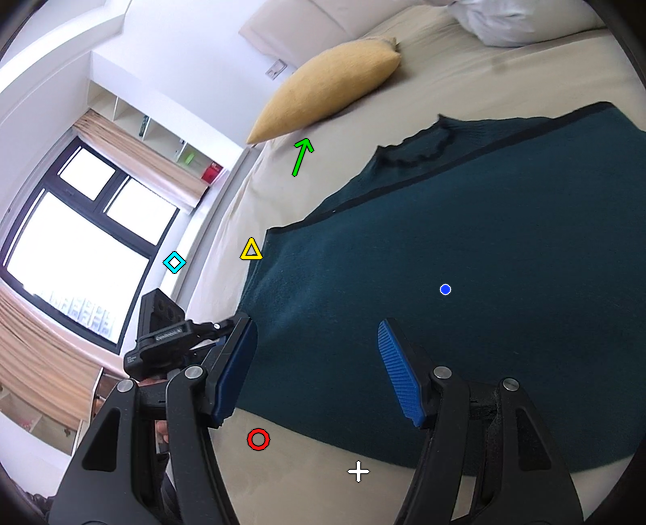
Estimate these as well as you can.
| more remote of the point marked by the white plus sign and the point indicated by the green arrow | the point indicated by the green arrow |
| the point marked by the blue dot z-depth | 16.7 centimeters |
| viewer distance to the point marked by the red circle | 22.3 centimeters |
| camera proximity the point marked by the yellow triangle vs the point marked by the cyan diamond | the point marked by the yellow triangle |
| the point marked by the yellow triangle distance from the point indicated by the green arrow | 29.9 centimeters |
